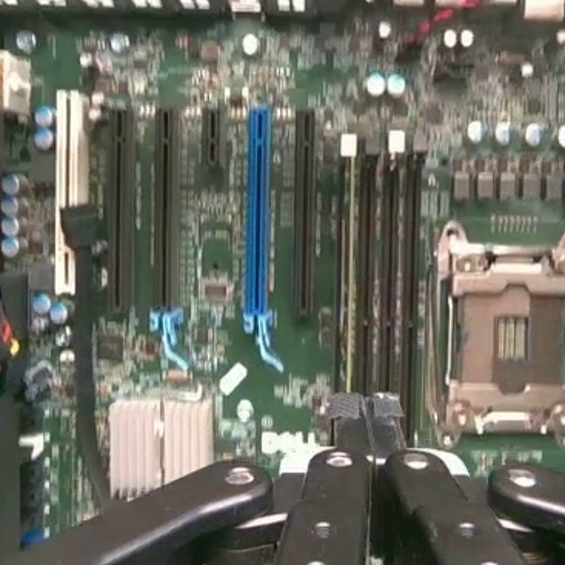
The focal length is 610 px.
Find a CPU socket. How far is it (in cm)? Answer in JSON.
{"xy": [516, 305], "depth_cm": 27.7}
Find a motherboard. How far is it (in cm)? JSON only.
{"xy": [351, 205], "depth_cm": 27.4}
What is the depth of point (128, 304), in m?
0.27
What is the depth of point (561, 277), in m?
0.28
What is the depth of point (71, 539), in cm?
8.2
